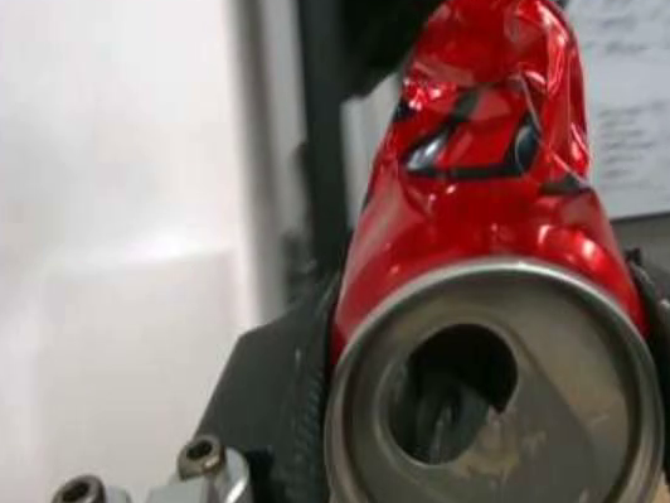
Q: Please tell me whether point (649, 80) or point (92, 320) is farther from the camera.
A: point (649, 80)
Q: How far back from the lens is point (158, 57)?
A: 57.4 centimetres
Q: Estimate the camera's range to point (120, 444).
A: 56.7 centimetres
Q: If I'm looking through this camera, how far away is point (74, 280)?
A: 57.9 centimetres
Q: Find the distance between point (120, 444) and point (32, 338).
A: 10.5 centimetres
